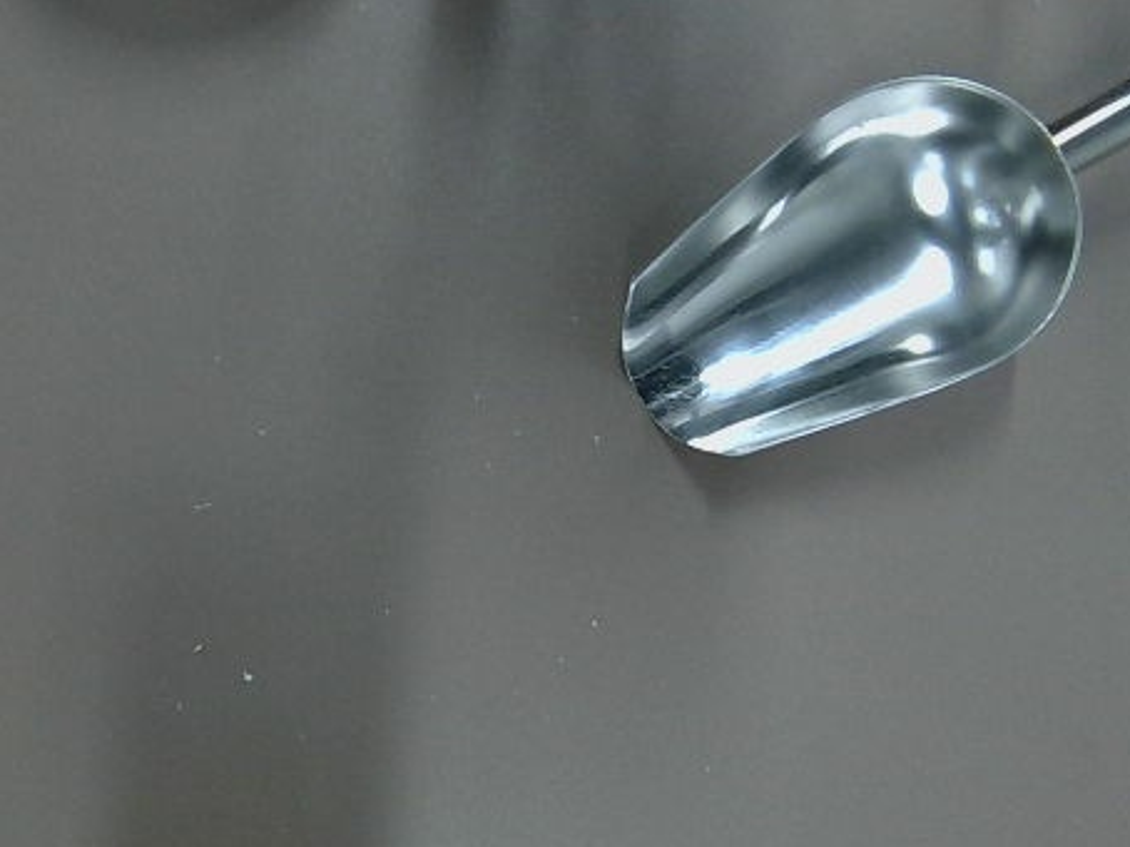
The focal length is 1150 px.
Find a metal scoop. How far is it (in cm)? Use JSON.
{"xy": [894, 252], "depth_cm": 37.3}
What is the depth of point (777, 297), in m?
0.376
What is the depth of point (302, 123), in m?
0.405
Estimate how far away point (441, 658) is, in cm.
39.0
